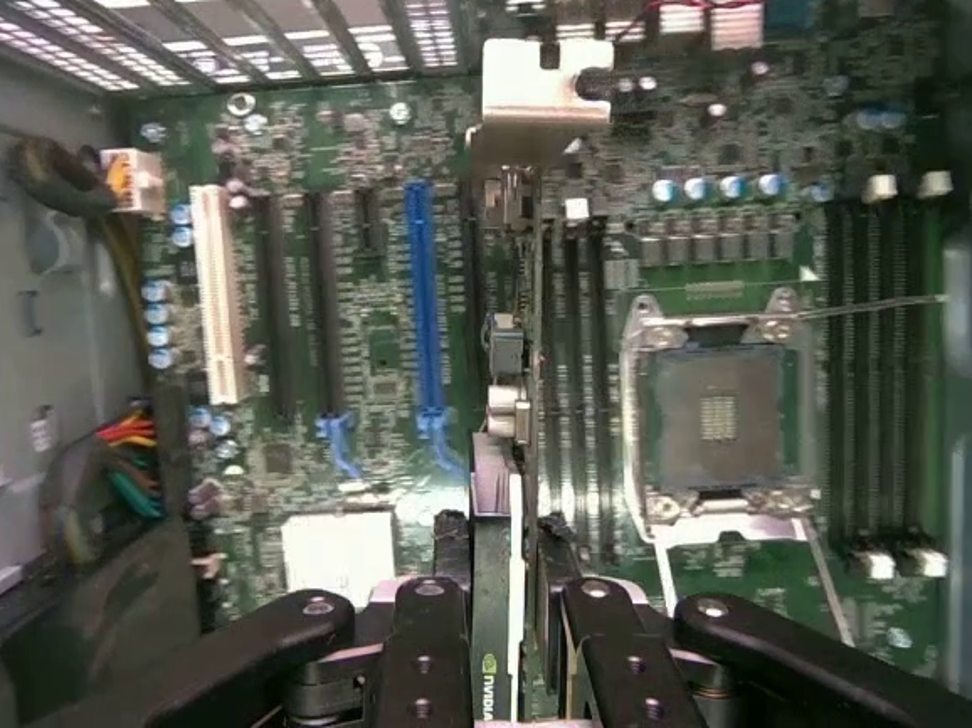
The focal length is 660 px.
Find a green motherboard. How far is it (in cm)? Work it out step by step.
Pixel: (730, 207)
Endpoints: (163, 332), (939, 332)
Size in pixels = 939 - 163 = 776 px
Physical size ≈ 31.3 cm
Depth = focal length · physical size / size in pixels = 660 · 31.3 / 776 = 26.6 cm
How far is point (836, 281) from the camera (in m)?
0.262
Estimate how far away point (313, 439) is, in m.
0.275
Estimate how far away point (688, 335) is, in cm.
26.4
